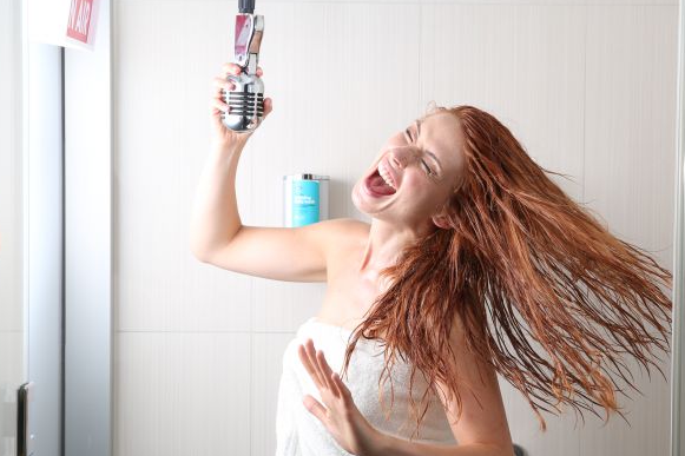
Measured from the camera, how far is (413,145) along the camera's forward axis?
1.35 metres

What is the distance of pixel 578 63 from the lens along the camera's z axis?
1690mm

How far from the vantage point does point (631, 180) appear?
1696 mm

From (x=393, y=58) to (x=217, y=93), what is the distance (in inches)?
16.7

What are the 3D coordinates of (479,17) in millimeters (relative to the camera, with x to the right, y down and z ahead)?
(270, -416, 1695)

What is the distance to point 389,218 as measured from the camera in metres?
1.37

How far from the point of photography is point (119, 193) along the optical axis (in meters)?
1.75

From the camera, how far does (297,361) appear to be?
4.55 ft

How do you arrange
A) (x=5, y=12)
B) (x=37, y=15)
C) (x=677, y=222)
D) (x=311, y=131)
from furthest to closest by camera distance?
(x=311, y=131), (x=37, y=15), (x=5, y=12), (x=677, y=222)

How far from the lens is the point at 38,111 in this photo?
1.66 metres

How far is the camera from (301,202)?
64.7 inches

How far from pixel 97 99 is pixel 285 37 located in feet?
1.29

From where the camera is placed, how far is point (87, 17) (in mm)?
1544

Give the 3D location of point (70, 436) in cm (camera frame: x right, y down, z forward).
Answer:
(-56, 43, 178)

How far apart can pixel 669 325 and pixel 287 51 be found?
0.91m

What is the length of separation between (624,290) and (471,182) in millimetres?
299

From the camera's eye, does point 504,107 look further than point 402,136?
Yes

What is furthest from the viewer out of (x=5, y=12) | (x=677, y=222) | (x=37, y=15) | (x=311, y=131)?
(x=311, y=131)

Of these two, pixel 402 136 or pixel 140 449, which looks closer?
pixel 402 136

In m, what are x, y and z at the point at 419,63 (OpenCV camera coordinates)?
(0.15, -0.33, 1.71)

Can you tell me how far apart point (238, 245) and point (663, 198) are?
2.78ft

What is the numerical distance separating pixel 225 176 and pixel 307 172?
0.78ft

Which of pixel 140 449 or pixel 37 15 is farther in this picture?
pixel 140 449
